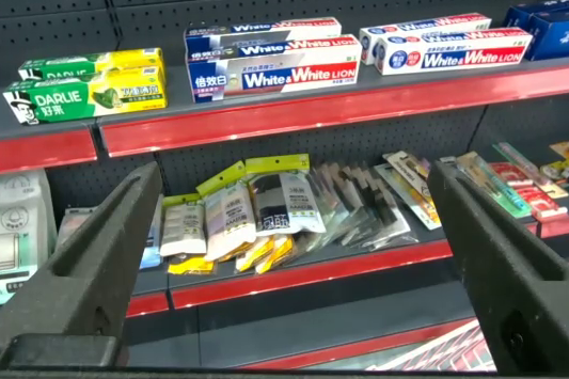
will need to grip the box at (x=299, y=64), how wide is it
[a] 30 millimetres
[b] 64 millimetres
-> [b] 64 millimetres
The box at (x=299, y=64), length end to end?
[a] 107 millimetres
[b] 227 millimetres
-> [b] 227 millimetres
How far from the camera would you say the box at (x=299, y=64) is?
[a] 460 millimetres
[b] 265 millimetres
[c] 799 millimetres
[d] 153 millimetres
-> [a] 460 millimetres
